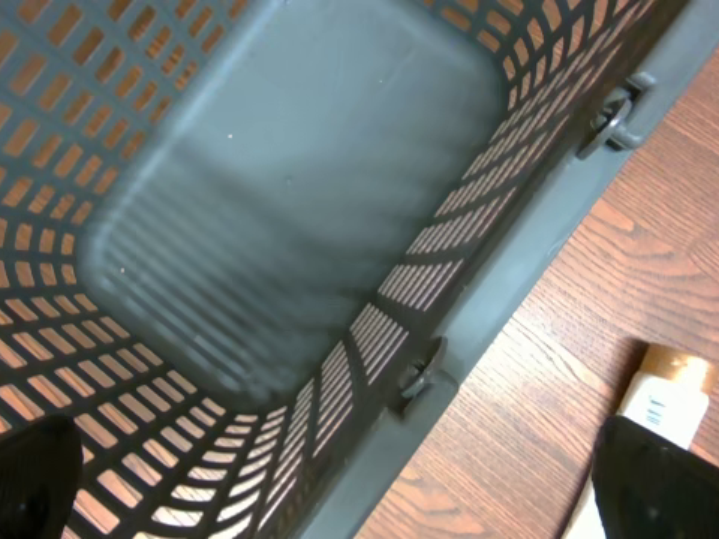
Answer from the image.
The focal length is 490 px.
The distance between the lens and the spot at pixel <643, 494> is 8.0cm.
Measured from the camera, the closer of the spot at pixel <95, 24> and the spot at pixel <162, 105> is the spot at pixel <95, 24>.
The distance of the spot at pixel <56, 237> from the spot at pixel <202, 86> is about 17.4cm.
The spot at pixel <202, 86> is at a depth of 40.9cm.
